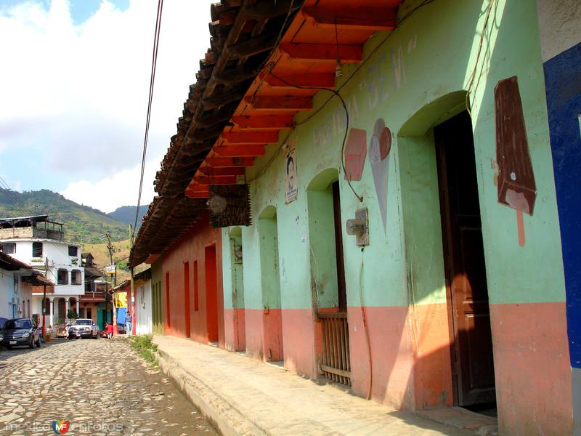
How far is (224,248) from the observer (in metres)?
12.1

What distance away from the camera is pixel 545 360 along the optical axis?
3.41 m

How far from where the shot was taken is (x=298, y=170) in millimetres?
7637

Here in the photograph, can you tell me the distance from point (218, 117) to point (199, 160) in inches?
80.7

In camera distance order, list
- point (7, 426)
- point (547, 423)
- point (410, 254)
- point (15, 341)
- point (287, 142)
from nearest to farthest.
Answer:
point (547, 423), point (410, 254), point (7, 426), point (287, 142), point (15, 341)

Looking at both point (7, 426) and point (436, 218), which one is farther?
point (7, 426)

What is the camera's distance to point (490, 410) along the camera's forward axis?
16.5ft

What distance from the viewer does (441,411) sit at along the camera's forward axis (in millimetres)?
4742

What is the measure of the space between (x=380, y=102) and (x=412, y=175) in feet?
2.70

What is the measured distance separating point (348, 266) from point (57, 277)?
61312 millimetres

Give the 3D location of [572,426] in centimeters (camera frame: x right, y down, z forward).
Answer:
(157, 116, 317)

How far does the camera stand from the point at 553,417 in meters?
3.34

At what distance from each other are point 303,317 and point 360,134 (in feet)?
9.33

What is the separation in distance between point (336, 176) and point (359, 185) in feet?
3.84

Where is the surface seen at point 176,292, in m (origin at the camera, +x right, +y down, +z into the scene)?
(-4.17, 2.71, 20.78)

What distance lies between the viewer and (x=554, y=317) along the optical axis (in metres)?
3.32

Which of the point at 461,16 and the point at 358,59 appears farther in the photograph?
the point at 358,59

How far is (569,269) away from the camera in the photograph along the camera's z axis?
10.4 ft

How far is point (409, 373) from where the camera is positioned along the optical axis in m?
4.92

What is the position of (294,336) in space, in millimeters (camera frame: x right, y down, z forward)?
(56, 1640, 7918)

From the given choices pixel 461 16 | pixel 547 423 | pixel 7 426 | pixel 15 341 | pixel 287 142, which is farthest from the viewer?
pixel 15 341

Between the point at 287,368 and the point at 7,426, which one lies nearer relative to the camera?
the point at 7,426

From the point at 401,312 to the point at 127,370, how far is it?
358 inches
